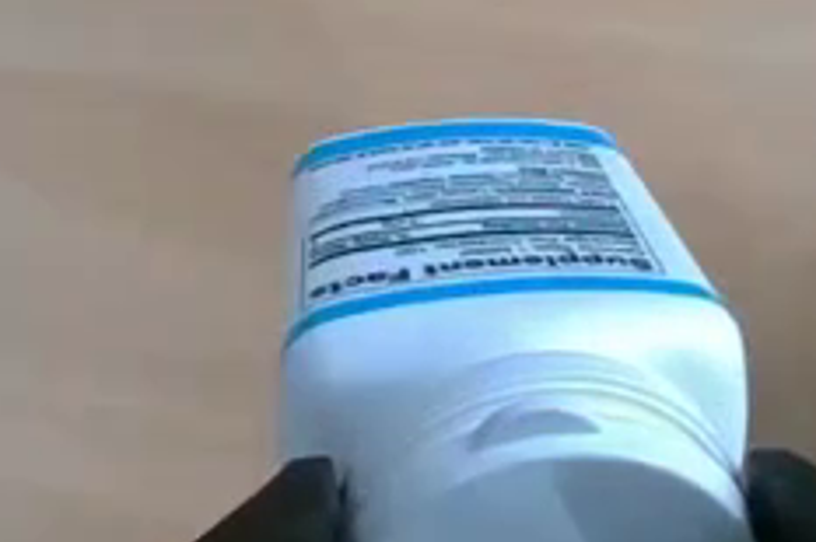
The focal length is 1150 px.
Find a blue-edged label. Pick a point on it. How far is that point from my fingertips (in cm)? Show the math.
Where the fingertips would meet: at (556, 505), depth ≈ 10.9 cm
Blue-edged label: at (464, 208), depth ≈ 12.9 cm
Forward = object depth - fingertip depth = 12.9 - 10.9 = 2.0 cm
Right of the fingertips ≈ -0.8 cm
Down from the fingertips ≈ -3.0 cm
Distance = sqrt(forward^2 + right^2 + down^2) = sqrt(2.0^2 + (-0.8)^2 + (-3.0)^2) = 3.7 cm
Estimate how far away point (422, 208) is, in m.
0.13
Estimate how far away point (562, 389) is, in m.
0.10
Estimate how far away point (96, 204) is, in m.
0.22
